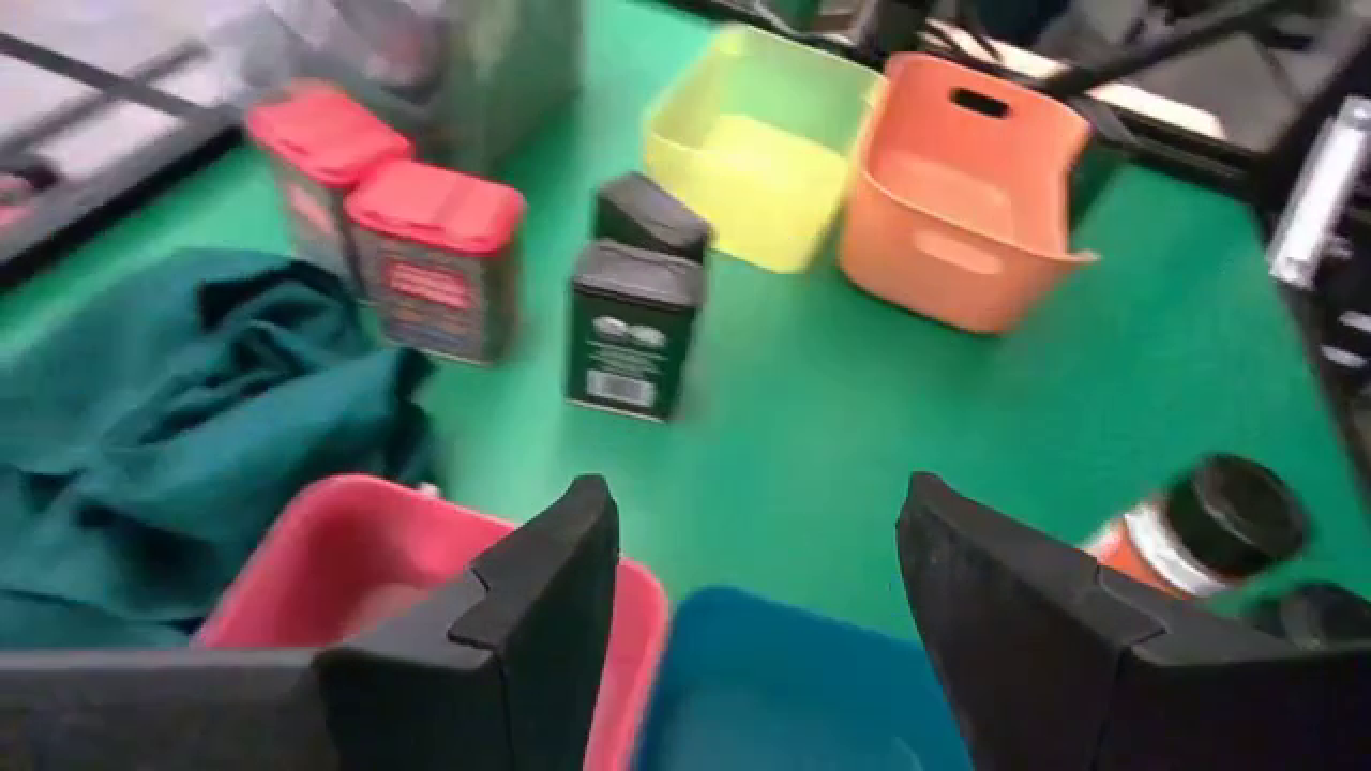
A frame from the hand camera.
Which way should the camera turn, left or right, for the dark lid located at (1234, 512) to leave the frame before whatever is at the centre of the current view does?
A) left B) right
A

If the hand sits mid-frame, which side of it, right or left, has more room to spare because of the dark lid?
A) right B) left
B

